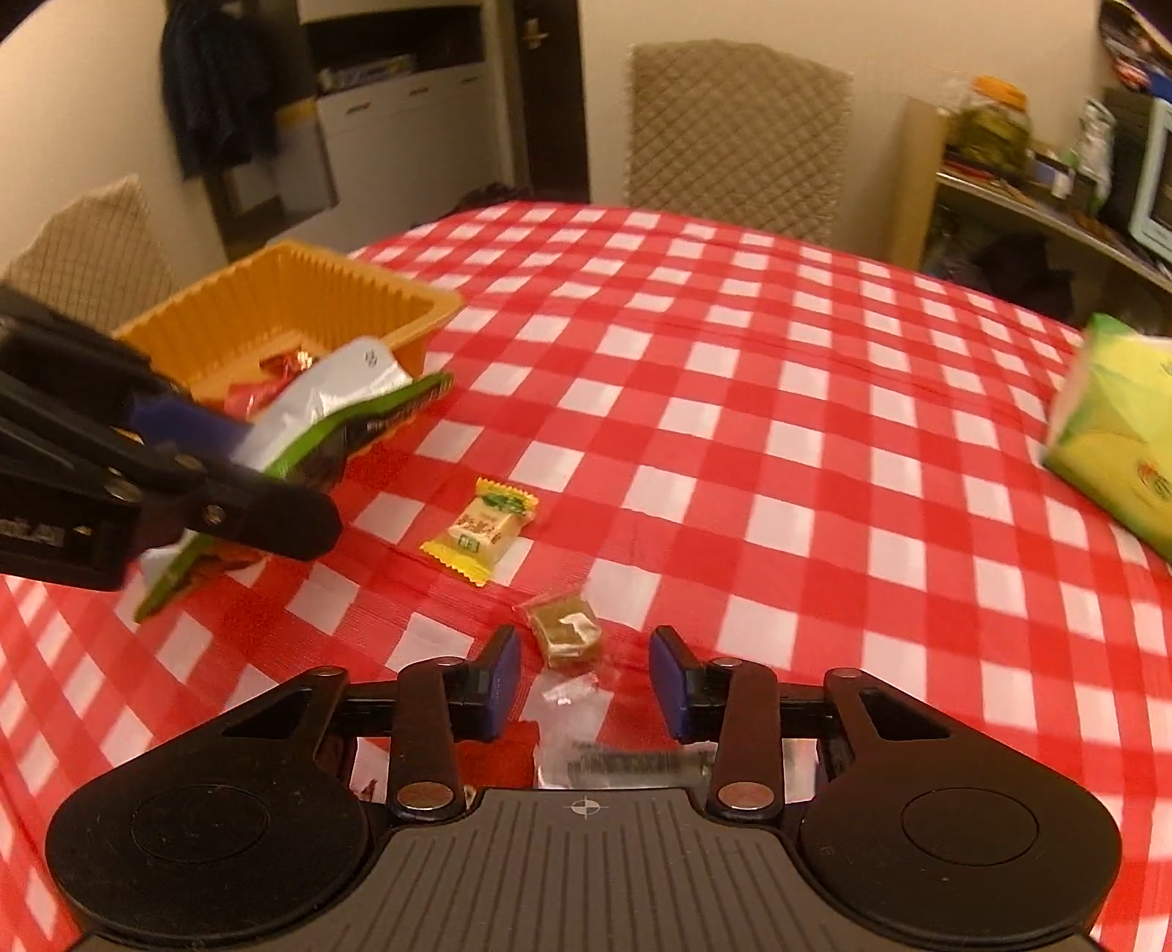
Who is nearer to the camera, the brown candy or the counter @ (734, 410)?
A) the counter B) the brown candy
B) the brown candy
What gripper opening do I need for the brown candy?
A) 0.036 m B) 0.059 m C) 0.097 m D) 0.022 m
D) 0.022 m
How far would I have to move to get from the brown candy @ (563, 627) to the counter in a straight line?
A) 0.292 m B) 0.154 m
B) 0.154 m
